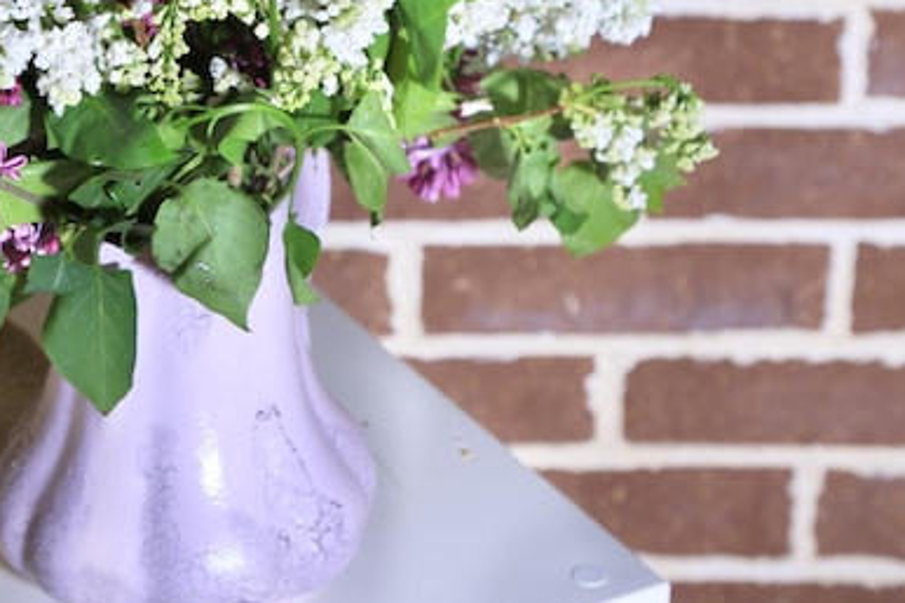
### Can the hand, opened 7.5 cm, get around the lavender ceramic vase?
No.

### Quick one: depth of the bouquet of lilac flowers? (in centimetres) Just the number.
117

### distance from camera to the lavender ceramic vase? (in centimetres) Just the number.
129

